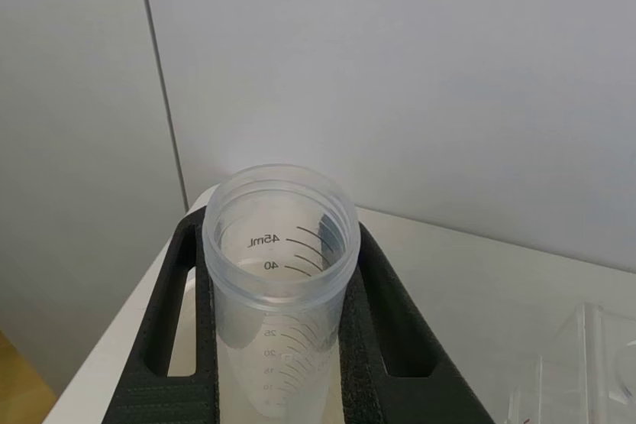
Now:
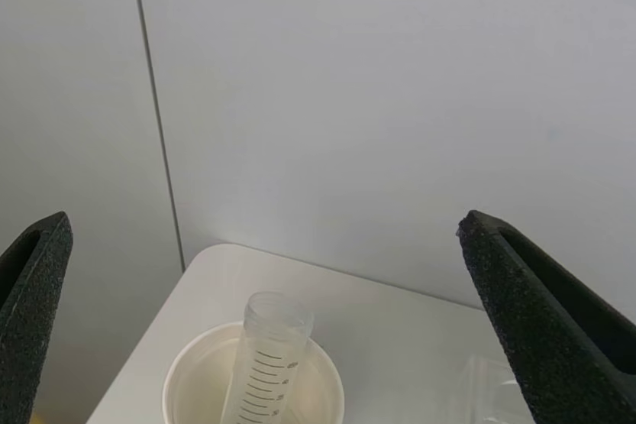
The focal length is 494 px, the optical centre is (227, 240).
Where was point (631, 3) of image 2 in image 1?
out of view
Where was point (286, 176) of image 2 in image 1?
[310, 81]
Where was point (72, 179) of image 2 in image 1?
[53, 107]
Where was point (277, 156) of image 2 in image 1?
[299, 55]
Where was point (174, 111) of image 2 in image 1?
[166, 2]
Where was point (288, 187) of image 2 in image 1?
[312, 97]
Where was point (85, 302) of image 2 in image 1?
[82, 257]
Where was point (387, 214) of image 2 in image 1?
[440, 125]
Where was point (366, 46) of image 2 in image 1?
out of view
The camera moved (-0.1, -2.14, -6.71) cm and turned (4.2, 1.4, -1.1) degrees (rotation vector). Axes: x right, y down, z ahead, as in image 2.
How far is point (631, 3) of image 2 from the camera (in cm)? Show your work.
In image 1: out of view, so can't triangulate
Estimated depth ≈ 20.8 cm
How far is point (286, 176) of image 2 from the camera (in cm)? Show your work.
In image 1: (310, 81)
Lens distortion: small
Corrected for the turn = (310, 81) rotated by (-4.2, -1.4, 1.1) degrees = (299, 122)
Disparity in y = 122 − 176 = -54 px
Pixels from centre = 122 − 240 = -118 px
Depth = (focal length × move down − pixels from centre × move ahead) / disparity = (494 × (-2.14) − (-118) × (-6.71)) / (-54) = (-1057.16 − 791.78) / (-54) = -1848.94 / (-54) = 34.2 cm
